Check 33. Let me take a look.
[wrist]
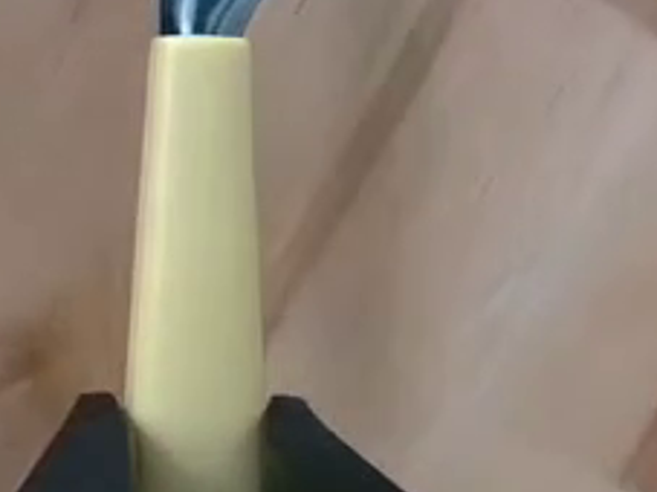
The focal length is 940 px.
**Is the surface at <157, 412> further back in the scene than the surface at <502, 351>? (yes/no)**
no

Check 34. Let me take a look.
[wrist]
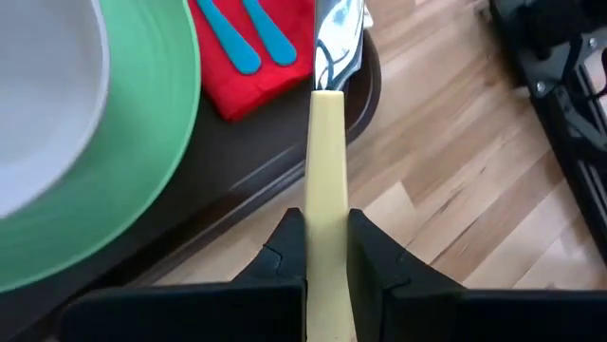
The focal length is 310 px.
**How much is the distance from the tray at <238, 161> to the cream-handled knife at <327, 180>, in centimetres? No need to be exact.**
16 cm

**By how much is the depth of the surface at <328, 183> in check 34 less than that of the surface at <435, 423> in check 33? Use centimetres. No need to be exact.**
6 cm

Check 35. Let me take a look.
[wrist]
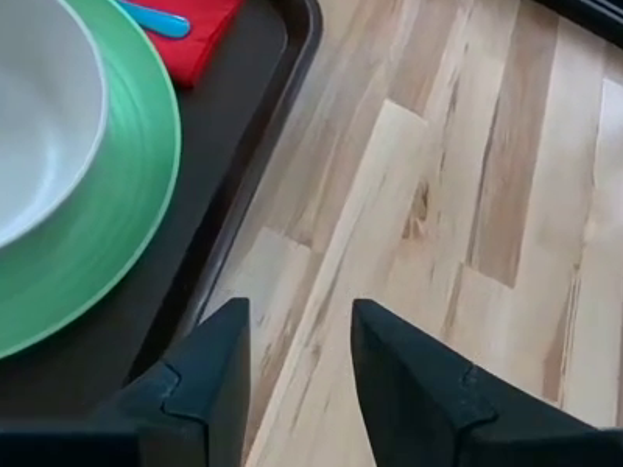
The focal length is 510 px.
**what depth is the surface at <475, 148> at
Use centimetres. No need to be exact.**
41 cm

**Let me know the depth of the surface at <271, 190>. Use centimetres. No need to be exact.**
33 cm

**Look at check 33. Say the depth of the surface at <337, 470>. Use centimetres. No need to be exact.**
9 cm

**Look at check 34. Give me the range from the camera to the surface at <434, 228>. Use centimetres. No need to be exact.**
31 cm

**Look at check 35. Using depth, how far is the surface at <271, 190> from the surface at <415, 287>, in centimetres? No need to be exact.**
11 cm

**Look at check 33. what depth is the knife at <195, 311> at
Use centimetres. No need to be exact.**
9 cm

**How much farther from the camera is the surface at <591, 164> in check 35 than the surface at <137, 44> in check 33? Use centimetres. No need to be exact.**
32 cm

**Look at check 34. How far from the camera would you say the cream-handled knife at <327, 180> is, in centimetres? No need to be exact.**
10 cm

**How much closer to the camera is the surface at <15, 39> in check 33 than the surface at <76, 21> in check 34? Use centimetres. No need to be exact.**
6 cm

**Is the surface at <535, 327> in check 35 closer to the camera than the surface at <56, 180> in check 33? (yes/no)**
no

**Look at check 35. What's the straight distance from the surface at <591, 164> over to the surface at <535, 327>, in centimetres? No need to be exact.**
17 cm

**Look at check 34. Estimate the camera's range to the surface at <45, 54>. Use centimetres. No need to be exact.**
19 cm

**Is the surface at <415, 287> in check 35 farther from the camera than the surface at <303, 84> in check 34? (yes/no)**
yes

